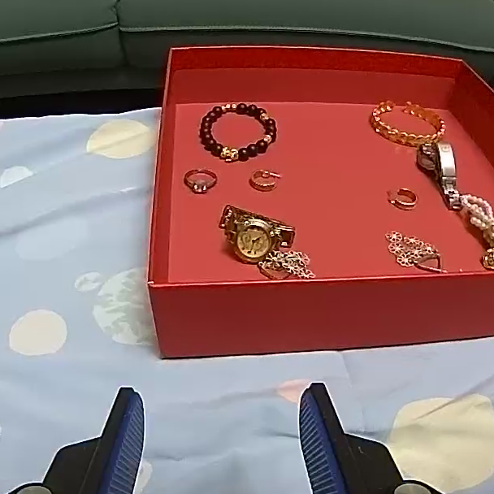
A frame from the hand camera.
Prompt: Tell me how wide the gold watch is. Give it in cm. Digits only.
Response: 3.4

Prompt: distance from the green sofa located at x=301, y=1 to the gold watch located at x=254, y=234 in cm? Digits only.
Response: 66.5

Prompt: The red box — depth in cm? Digits only.
Response: 20.3

Prompt: Is the green sofa farther from the camera than the gold watch, or is it the other way around?
Response: green sofa

